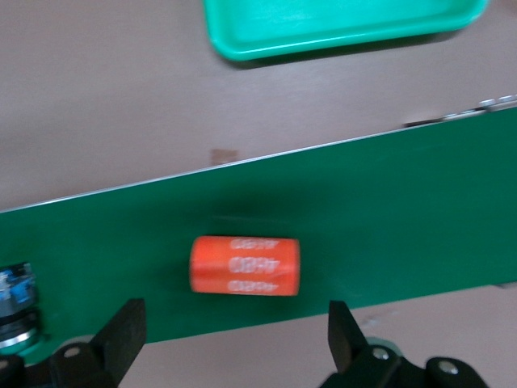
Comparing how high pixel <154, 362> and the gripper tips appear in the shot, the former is lower.
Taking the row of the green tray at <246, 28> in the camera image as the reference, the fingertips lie below it.
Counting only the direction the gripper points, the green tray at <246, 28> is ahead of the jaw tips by 167 mm.
